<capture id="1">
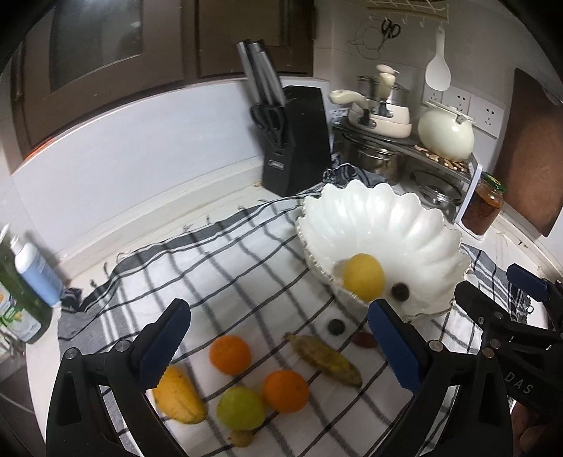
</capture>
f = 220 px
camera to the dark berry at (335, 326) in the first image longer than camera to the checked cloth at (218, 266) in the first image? no
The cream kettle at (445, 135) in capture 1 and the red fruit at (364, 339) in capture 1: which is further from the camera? the cream kettle
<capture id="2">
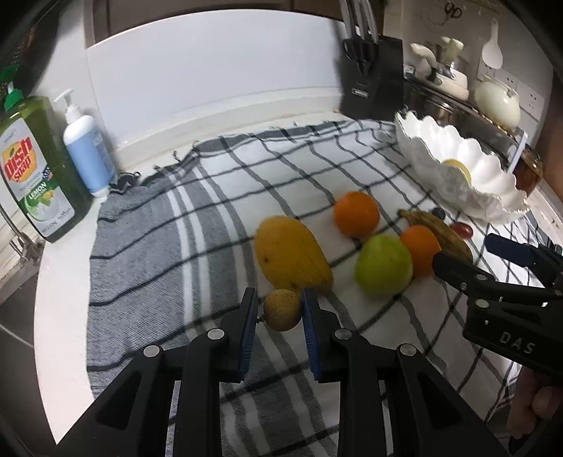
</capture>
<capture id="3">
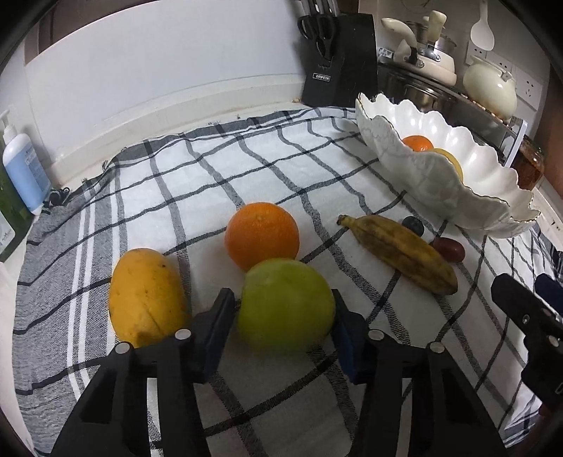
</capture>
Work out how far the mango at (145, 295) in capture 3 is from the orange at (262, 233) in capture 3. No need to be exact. around 7cm
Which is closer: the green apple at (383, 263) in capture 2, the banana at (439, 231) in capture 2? the green apple
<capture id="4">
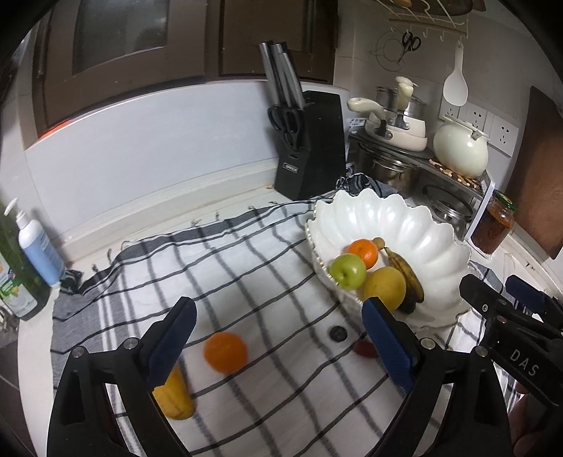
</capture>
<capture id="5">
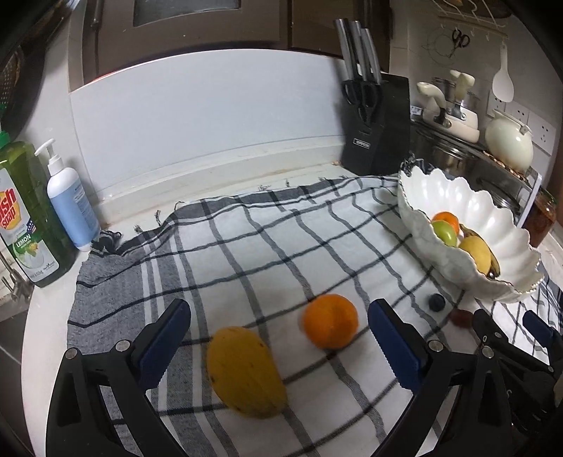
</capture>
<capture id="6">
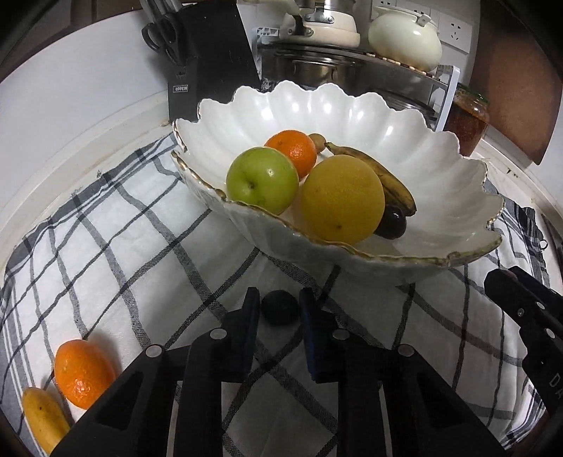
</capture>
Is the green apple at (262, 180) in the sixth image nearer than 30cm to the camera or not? yes
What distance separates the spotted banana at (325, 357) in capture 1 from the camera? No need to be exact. around 20cm
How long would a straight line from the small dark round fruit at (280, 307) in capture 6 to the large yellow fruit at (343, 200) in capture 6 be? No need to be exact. around 7cm
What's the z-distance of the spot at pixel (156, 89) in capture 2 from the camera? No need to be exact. around 25cm
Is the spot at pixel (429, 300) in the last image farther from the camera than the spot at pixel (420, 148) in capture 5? no
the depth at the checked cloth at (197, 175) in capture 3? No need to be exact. around 21cm
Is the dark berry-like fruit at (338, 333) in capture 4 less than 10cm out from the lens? no
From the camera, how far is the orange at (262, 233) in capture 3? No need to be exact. around 12cm
